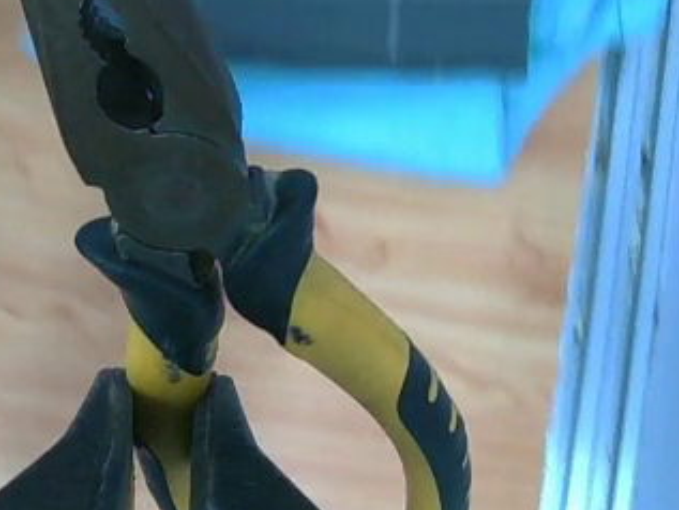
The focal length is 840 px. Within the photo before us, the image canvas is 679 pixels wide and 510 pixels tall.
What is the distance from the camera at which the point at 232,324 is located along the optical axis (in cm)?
43.6

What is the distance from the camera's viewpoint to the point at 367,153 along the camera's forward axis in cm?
43.2

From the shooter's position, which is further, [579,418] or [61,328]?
[579,418]

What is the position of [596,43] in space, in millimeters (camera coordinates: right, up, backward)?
(130, 108, -456)

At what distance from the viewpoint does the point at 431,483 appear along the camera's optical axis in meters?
0.141

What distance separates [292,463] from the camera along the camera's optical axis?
43.1cm

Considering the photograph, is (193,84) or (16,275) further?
(16,275)

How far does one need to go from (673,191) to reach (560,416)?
138mm

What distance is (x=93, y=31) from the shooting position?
3.56 inches

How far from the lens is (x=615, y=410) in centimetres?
46.5

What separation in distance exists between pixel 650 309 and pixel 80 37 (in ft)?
1.425

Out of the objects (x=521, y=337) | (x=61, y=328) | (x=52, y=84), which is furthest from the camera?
(x=521, y=337)

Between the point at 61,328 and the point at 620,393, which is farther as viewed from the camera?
the point at 620,393

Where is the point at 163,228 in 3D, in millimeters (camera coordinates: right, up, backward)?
(-23, 4, -107)

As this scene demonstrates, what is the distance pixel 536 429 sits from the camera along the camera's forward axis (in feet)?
1.481

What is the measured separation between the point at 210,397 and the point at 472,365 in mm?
338

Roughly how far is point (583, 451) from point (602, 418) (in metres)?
0.020

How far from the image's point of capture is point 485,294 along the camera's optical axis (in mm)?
456

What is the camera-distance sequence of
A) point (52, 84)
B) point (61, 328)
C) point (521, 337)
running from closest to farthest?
point (52, 84), point (61, 328), point (521, 337)

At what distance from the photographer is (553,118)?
473 millimetres

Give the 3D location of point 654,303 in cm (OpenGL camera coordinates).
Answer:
(16.7, -2.7, -47.7)

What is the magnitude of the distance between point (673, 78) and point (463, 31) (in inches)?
5.67
